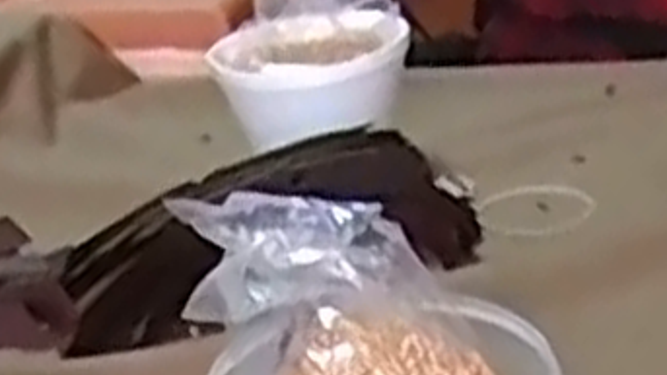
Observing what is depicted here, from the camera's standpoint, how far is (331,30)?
0.98m

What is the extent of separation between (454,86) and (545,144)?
95 millimetres

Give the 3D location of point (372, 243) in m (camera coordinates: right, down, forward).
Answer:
(0.014, 0.021, 0.555)

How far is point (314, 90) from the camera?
939mm

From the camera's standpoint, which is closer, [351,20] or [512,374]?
[512,374]

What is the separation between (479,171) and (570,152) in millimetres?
59

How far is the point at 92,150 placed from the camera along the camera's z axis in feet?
3.62

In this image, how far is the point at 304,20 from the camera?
97.8 cm

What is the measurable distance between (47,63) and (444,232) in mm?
482

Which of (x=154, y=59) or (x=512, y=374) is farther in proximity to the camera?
(x=154, y=59)

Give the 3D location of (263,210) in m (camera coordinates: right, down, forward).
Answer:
(-0.026, 0.009, 0.562)

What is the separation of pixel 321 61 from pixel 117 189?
0.18 meters

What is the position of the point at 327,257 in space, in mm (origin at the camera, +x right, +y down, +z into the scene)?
(-2, 25, 540)

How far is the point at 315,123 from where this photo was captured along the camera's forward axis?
94.7 centimetres

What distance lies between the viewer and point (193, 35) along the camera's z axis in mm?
1224

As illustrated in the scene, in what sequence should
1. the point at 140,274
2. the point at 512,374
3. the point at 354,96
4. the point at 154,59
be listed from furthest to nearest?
the point at 154,59
the point at 354,96
the point at 140,274
the point at 512,374

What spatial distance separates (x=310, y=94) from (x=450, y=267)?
0.572 ft

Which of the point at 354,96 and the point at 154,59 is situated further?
the point at 154,59

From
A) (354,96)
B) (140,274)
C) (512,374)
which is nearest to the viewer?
(512,374)

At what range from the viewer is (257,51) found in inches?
39.01

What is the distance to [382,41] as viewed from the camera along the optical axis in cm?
99.1

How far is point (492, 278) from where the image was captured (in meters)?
0.79

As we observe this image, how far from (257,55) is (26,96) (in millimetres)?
217
